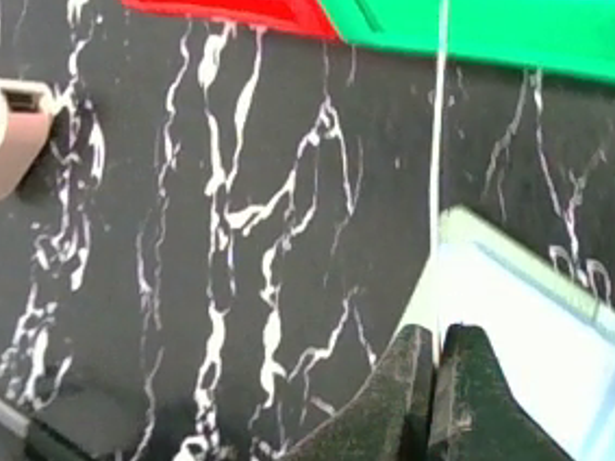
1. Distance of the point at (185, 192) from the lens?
Maybe 39.8 centimetres.
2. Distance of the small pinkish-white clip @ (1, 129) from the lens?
Maybe 46.3 centimetres.
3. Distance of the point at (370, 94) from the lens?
Maybe 31.9 centimetres.
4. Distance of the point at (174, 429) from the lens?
Maybe 40.5 centimetres.
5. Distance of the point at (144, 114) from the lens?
Maybe 41.9 centimetres.
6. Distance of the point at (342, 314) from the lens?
Maybe 33.0 centimetres.
